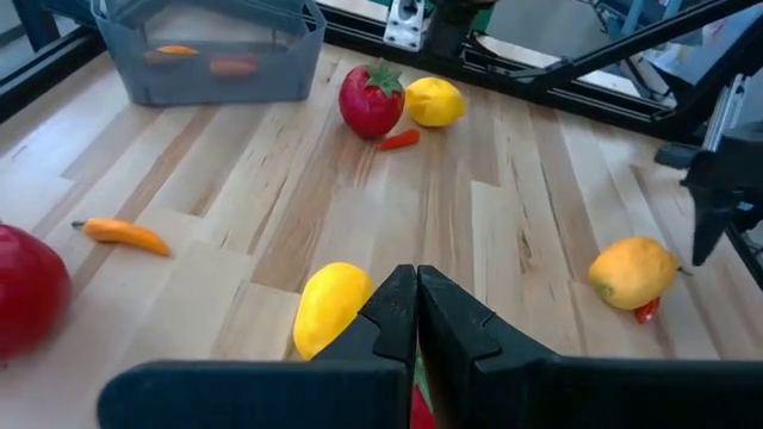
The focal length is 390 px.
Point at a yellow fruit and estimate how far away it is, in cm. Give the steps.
Pixel: (332, 303)
Edge pixels: (296, 347), (355, 266)
Size in the image = sqrt((355 - 296)**2 + (347 - 266)**2) = 100 px
True size ~ 6.0 cm
Depth = focal length * true size / size in the image = 390 * 6.0 / 100 = 23.4 cm
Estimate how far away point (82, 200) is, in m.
0.285
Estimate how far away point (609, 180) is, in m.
0.459
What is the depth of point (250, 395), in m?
0.035
